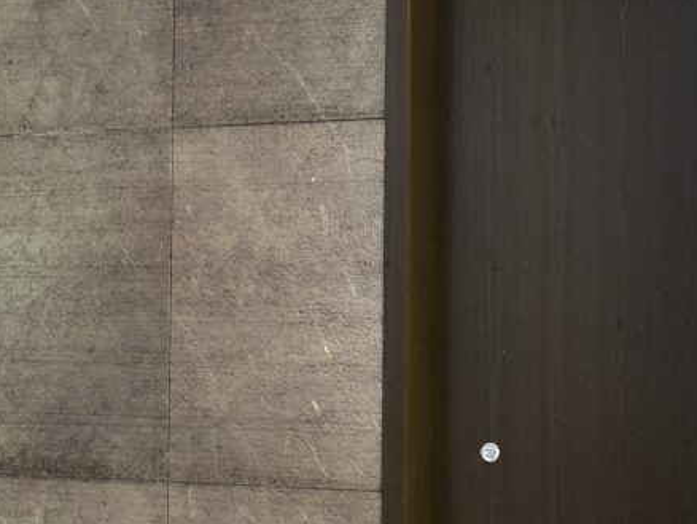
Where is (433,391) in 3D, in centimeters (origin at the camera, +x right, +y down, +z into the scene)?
(24, 36, 398)

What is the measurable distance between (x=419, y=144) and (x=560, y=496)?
1039mm

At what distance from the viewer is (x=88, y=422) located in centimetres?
410

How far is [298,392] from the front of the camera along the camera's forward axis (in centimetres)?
387

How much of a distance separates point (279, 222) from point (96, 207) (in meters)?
0.58

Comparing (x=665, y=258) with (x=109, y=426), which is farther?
(x=109, y=426)

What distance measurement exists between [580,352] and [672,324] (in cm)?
26

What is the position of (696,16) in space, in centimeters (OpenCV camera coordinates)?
(93, -66, 377)

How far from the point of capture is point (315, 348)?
386 centimetres

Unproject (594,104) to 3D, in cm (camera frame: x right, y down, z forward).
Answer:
(68, -43, 386)

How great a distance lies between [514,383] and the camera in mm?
3896

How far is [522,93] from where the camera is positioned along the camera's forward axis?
3.93 metres

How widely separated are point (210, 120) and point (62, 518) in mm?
1229

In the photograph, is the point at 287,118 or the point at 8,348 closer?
the point at 287,118

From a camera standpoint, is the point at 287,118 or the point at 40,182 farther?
the point at 40,182

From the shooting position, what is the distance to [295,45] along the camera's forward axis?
3927mm

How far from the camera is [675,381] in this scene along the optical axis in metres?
3.74

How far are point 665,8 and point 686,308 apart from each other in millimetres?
812

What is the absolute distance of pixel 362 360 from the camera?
381 cm

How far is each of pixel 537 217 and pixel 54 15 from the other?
155cm

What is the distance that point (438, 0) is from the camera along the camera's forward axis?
13.2 feet
